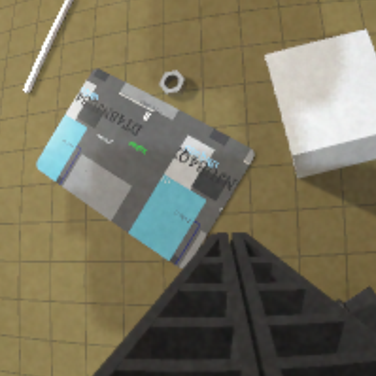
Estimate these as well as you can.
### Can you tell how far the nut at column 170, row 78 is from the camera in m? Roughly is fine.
about 0.19 meters

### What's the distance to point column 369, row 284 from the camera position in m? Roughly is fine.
about 0.15 meters

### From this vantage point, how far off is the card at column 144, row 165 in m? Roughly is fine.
about 0.19 meters

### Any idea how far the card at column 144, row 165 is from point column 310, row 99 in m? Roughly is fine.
about 0.08 meters

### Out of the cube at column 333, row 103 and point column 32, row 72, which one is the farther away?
point column 32, row 72

